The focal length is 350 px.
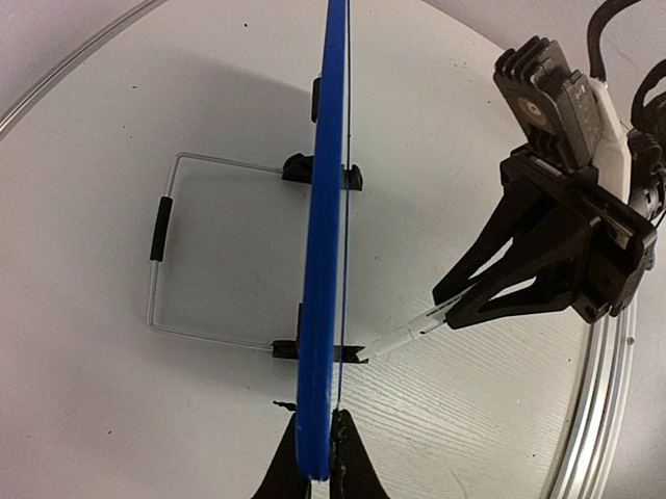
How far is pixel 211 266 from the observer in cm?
28.0

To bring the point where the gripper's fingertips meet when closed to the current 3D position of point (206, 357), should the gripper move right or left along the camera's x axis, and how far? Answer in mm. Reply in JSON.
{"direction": "left", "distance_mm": 91}

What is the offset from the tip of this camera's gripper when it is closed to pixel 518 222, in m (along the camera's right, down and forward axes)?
(0.105, -0.063, 0.078)

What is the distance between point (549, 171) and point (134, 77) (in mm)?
407

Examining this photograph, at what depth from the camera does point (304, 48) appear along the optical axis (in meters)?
0.399

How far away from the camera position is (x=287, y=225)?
30.7 centimetres

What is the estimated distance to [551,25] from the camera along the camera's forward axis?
47.0cm

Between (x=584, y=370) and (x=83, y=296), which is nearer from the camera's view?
(x=83, y=296)

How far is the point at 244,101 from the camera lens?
0.348m

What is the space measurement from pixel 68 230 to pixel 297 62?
0.310 m

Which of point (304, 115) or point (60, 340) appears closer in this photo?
point (60, 340)

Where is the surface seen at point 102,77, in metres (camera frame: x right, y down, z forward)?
(-0.257, -0.192, 0.325)

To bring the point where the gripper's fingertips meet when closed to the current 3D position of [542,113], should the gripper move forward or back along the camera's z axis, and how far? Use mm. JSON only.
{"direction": "forward", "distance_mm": 21}

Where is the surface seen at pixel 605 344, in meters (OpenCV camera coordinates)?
(0.347, 0.125, 0.330)

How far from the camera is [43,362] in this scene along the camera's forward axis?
0.710 feet

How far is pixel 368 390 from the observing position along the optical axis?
0.270 m

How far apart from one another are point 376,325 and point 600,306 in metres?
0.180

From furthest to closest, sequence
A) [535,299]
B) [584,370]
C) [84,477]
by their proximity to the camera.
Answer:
[584,370] > [84,477] > [535,299]

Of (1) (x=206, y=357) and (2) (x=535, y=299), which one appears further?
(1) (x=206, y=357)

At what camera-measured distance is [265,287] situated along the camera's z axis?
284 mm

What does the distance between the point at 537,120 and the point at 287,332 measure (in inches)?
8.95

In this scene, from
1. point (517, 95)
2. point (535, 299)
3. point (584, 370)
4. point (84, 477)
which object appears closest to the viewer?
point (517, 95)

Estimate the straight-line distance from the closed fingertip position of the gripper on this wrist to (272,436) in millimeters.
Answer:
181

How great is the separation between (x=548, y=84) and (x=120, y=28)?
19.52 inches

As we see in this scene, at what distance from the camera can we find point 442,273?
12.75 inches

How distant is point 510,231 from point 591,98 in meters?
0.087

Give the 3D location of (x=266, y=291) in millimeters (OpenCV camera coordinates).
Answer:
(-46, 39, 283)
